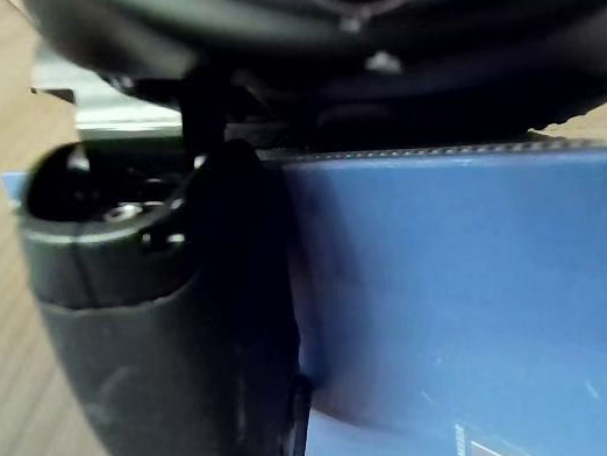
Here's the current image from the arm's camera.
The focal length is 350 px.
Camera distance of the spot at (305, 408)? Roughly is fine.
approx. 0.08 meters

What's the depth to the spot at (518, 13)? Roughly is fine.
approx. 0.04 meters

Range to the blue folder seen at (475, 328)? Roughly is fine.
approx. 0.06 meters

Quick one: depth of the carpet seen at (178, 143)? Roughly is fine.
no carpet visible

